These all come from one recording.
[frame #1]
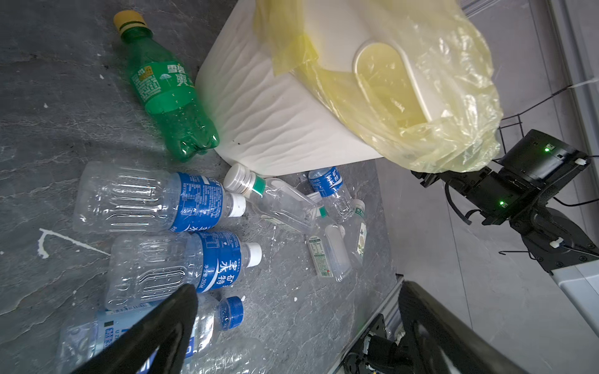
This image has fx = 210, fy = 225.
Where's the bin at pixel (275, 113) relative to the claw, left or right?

left

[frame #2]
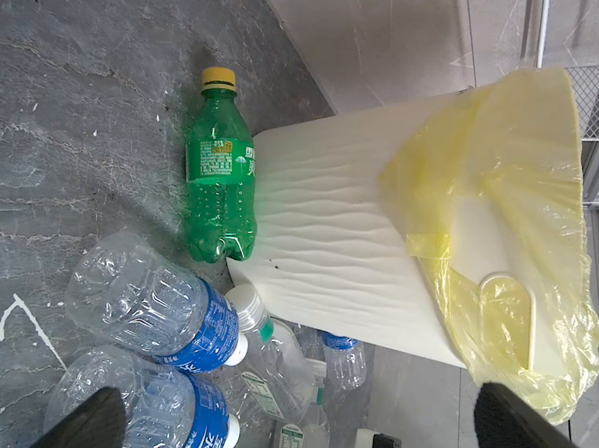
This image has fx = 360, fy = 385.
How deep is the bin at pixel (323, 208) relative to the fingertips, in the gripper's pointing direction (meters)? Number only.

0.216

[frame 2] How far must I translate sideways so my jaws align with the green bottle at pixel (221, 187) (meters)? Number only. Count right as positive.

-0.064

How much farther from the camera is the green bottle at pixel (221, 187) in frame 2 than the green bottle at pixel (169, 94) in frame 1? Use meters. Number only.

0.074

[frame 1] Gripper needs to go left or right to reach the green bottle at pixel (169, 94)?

left

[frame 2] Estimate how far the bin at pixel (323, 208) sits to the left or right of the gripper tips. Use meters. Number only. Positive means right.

+0.022

